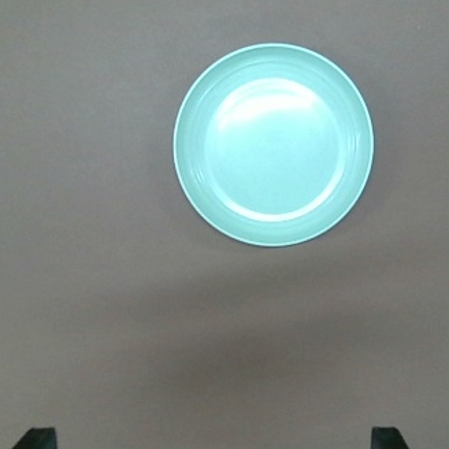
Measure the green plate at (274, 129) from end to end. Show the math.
True span ~ 19.7 cm
Opposite edges: (273, 44), (273, 245)
Span in pixels = 245 - 44 = 201 px
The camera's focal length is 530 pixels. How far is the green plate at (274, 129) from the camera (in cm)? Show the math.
Depth = focal length * true span / span in pixels = 530 * 19.7 / 201 = 51.9 cm
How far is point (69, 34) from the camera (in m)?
0.526
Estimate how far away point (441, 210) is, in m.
0.560
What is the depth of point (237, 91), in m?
0.530
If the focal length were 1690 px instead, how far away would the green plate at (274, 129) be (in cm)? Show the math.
Depth = focal length * true span / span in pixels = 1690 * 19.7 / 201 = 165.6 cm
